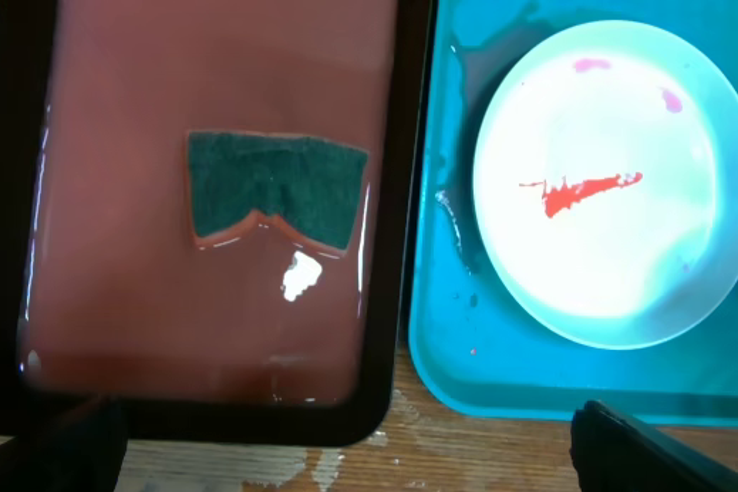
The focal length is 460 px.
Question: L/R offset to the tray at [501, 369] from the tips?
Answer: 8.9 centimeters right

Question: How much approach distance remains between the fingertips and the tray at [501, 369]?
Answer: ~14.4 centimeters

